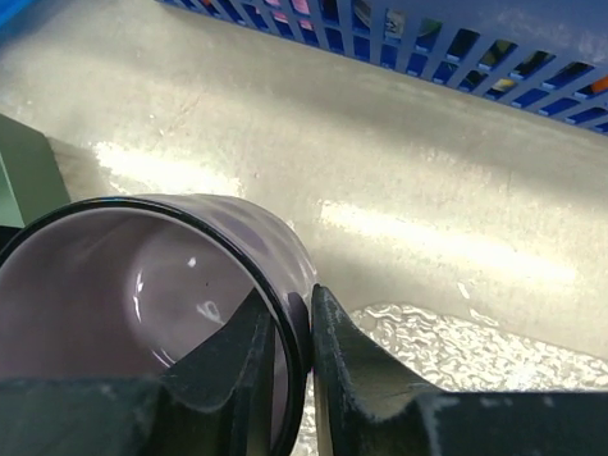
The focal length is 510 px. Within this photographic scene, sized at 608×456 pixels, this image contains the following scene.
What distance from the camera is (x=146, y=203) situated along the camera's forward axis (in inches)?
4.66

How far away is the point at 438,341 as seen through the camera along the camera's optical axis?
290 mm

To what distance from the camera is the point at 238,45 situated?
0.31 meters

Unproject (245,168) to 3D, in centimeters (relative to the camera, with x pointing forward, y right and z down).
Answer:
(30.7, -3.6, -3.6)

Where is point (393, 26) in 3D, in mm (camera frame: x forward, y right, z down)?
(234, 41, -93)

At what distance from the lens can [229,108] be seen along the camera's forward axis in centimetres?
31.0

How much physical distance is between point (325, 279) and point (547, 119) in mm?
159

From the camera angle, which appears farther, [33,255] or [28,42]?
[28,42]

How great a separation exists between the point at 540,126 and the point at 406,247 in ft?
0.34

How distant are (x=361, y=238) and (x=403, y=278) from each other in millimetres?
34

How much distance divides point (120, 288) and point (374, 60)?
7.53 inches

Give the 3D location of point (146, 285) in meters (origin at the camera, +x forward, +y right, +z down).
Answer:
(0.176, -0.056, 0.020)

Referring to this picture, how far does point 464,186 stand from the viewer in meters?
0.29

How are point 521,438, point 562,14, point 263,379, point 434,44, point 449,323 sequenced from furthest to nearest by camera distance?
point 449,323
point 434,44
point 562,14
point 263,379
point 521,438

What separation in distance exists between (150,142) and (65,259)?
18.2 centimetres

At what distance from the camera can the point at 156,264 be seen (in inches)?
6.92

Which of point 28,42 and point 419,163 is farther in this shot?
point 28,42

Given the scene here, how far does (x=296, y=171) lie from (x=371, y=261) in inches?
2.77

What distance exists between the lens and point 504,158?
0.29m

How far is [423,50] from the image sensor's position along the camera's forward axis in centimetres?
24.3

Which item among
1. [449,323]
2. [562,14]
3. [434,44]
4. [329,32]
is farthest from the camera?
[449,323]

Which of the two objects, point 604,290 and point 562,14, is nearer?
point 562,14

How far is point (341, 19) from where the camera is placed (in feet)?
0.79
